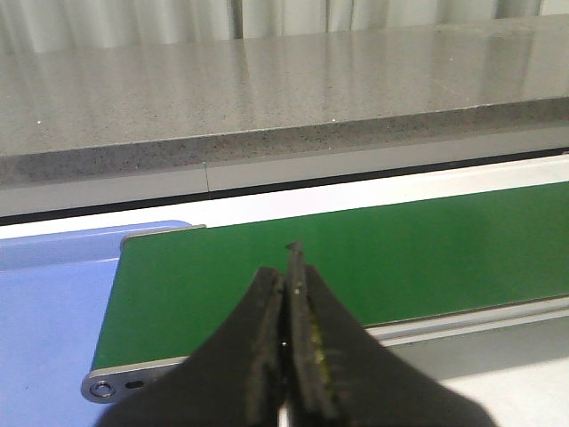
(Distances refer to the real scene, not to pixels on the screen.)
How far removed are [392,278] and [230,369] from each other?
294 mm

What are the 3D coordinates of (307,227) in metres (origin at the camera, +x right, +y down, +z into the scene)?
(0.021, 0.032, 0.414)

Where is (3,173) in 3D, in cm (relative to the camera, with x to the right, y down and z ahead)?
(-34.3, -2.4, 53.4)

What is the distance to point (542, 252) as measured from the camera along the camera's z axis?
14.11 inches

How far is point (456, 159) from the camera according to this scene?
63.7 cm

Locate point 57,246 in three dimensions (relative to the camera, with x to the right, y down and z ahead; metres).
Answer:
(-0.249, 0.058, 0.481)

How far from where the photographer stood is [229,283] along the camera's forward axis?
354 millimetres

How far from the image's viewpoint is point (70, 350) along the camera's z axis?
381mm

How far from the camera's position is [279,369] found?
0.088 meters

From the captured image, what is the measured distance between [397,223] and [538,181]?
30.2 centimetres

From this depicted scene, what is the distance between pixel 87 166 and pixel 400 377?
1.818 feet

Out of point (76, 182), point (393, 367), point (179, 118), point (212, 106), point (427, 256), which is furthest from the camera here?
point (212, 106)

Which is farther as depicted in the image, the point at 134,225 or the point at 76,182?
the point at 76,182

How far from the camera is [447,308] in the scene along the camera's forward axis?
0.316 m

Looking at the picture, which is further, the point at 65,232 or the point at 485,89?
the point at 485,89

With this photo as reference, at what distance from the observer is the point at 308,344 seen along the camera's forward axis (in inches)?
3.03

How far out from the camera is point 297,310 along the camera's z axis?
90 mm

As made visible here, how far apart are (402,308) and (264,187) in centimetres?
32.2

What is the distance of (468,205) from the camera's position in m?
0.426

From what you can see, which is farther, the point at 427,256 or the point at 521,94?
the point at 521,94

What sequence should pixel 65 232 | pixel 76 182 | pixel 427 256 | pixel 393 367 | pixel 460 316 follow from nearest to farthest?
pixel 393 367 → pixel 460 316 → pixel 427 256 → pixel 65 232 → pixel 76 182

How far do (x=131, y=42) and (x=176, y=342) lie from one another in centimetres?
92.9

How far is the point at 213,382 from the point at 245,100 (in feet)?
2.078
